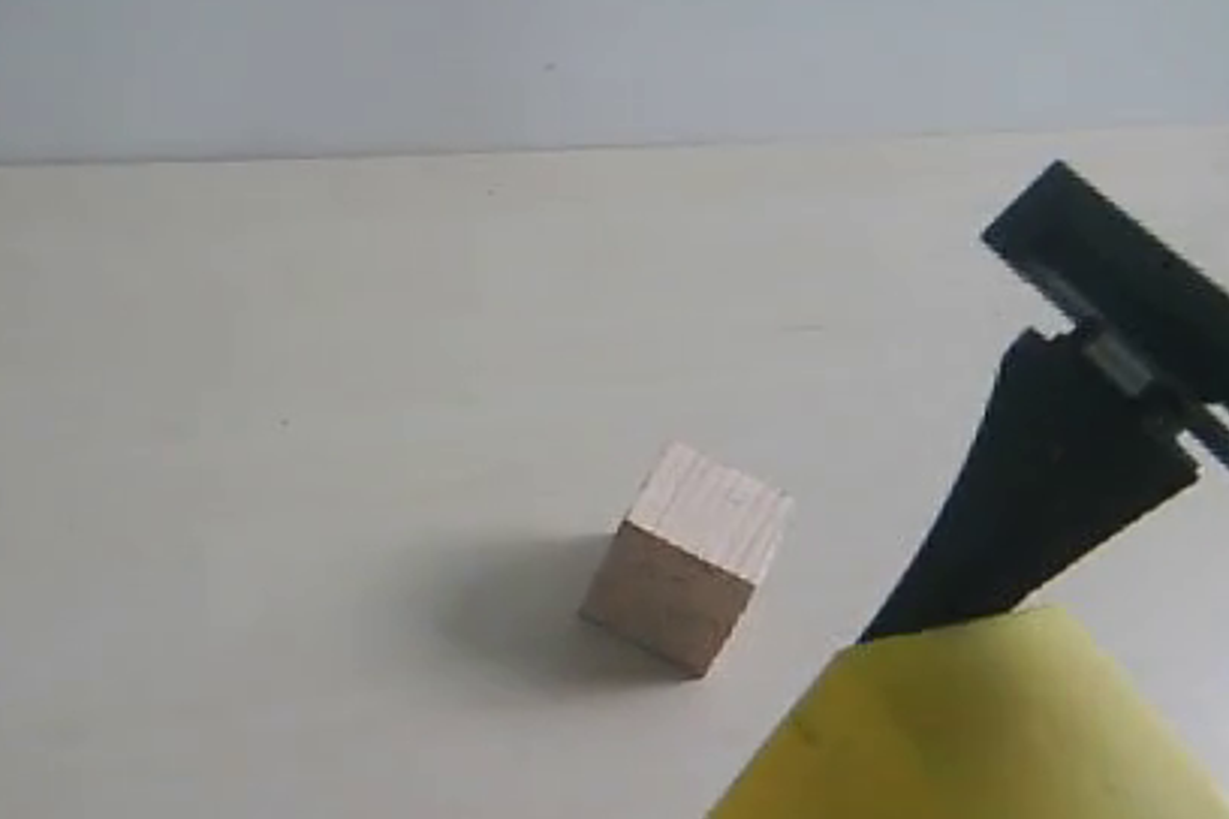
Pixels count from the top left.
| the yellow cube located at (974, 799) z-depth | 9.6 inches. |
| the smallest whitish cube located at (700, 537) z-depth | 18.9 inches. |
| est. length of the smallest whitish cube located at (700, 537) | 2.7 inches. |
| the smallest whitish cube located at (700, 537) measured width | 1.8 inches. |
